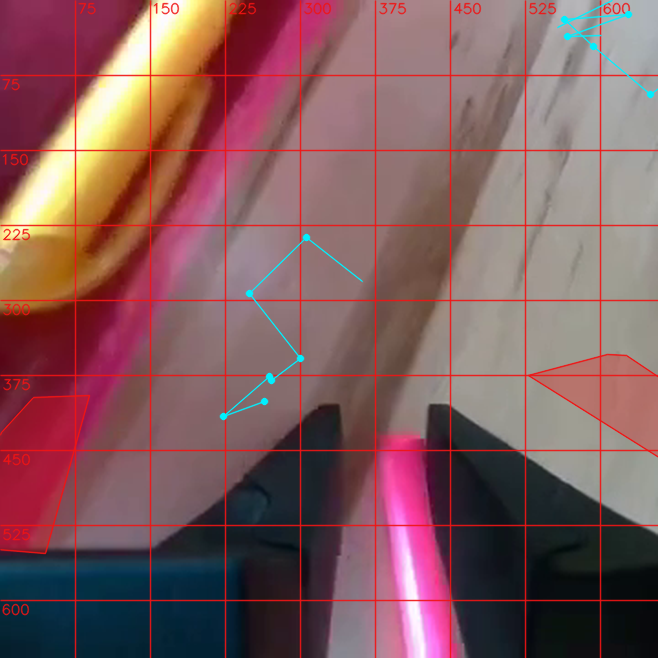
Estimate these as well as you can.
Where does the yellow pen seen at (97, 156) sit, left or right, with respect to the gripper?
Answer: Going by the photo, left.
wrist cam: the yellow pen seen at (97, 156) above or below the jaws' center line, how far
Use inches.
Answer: Just 2.0 inches up.
